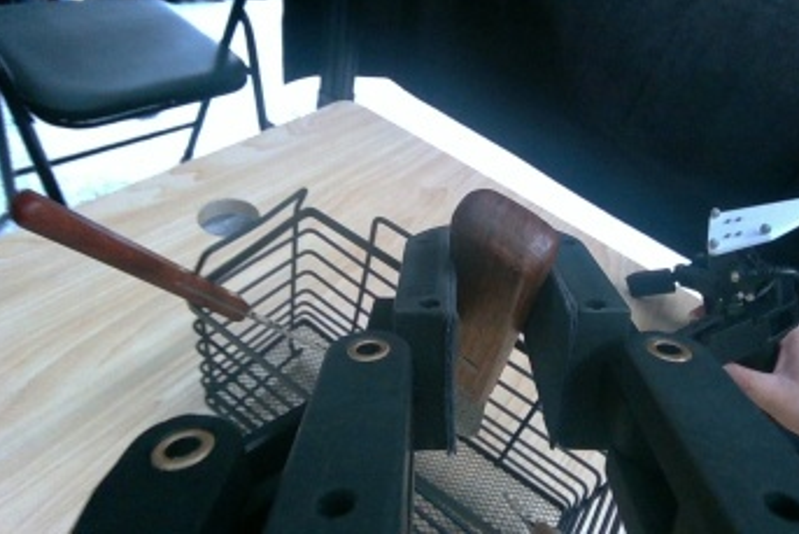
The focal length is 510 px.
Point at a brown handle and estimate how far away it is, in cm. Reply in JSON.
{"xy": [43, 215], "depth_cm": 15.9}
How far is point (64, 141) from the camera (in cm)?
129.9
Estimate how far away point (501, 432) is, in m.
0.338
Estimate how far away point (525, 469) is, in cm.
32.2
